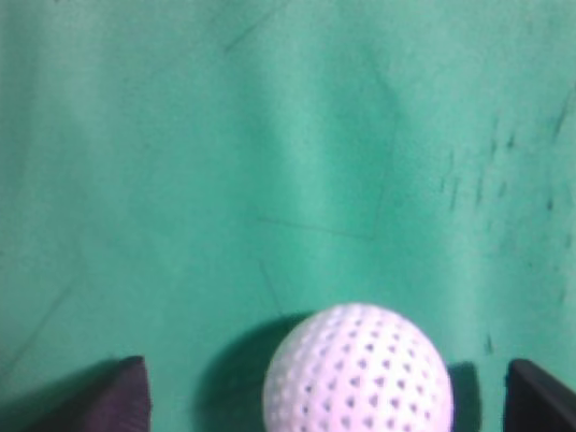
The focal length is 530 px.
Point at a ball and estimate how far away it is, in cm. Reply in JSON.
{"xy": [360, 407], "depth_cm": 9.9}
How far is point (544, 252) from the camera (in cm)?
13.8
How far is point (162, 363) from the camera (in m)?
0.14
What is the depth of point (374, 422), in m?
0.10
